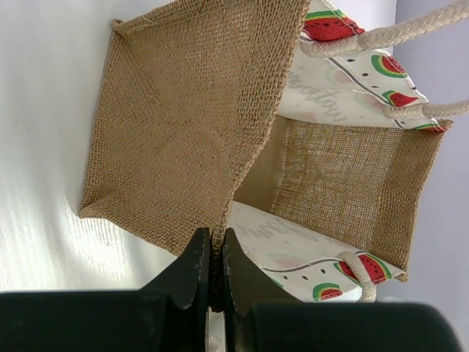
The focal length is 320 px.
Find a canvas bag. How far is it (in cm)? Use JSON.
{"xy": [197, 69], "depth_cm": 15.9}
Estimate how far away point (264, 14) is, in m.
0.12
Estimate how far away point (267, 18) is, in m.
0.12
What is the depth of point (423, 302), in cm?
61.8
